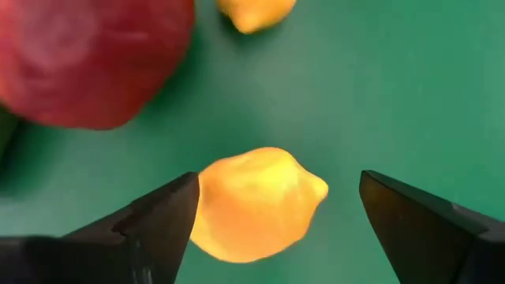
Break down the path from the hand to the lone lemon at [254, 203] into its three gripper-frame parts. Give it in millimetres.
Left: 9 millimeters; down: 14 millimeters; forward: 7 millimeters
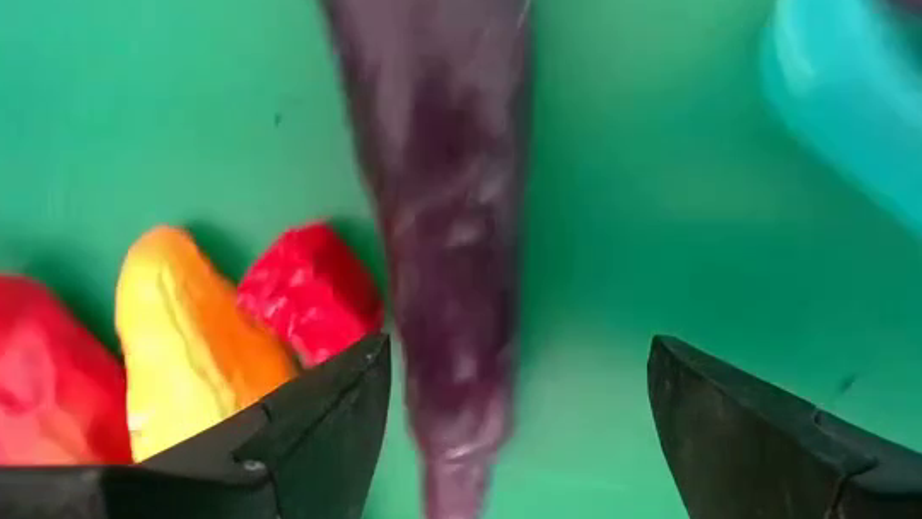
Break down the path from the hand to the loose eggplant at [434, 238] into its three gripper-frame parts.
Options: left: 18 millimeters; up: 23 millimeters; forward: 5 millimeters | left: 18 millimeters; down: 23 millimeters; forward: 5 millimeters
left: 18 millimeters; up: 23 millimeters; forward: 5 millimeters
